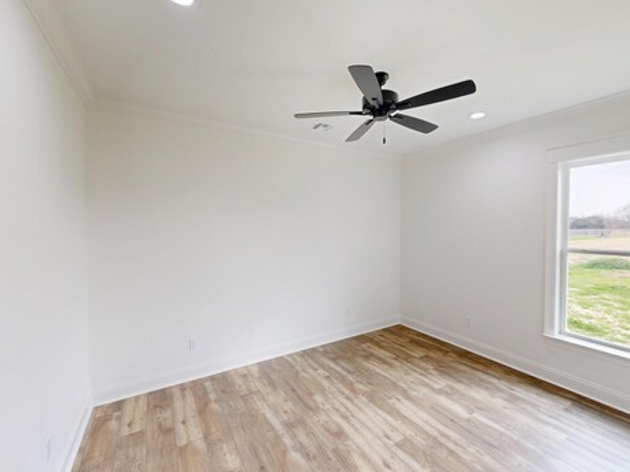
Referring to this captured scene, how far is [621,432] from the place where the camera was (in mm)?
1918

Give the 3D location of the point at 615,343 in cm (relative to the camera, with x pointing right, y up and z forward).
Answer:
(259, -92, 226)

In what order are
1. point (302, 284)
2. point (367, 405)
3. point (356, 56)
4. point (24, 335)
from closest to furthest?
point (24, 335), point (356, 56), point (367, 405), point (302, 284)

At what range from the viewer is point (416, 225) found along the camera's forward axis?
4.05m

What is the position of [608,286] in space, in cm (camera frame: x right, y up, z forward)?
(261, -44, 233)

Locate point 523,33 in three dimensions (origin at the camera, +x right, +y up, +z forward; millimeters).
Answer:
(1185, 1141, 1508)

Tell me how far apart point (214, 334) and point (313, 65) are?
263 cm

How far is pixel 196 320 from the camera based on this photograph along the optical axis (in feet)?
9.74

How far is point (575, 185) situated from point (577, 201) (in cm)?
14

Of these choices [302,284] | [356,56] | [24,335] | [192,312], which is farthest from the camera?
[302,284]

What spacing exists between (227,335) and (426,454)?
211 centimetres

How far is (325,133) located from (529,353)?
318 cm

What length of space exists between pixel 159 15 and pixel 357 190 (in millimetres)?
2829

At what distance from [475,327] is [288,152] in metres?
3.02

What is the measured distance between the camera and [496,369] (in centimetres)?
287

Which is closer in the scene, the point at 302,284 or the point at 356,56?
the point at 356,56

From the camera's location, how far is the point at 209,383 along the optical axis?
2.85 m

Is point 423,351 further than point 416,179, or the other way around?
point 416,179

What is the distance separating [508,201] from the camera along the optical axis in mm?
2939

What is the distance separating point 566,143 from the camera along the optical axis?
2.46 m

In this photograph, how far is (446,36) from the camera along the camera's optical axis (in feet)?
5.17

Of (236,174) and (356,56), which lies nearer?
(356,56)

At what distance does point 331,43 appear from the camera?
1.69 meters
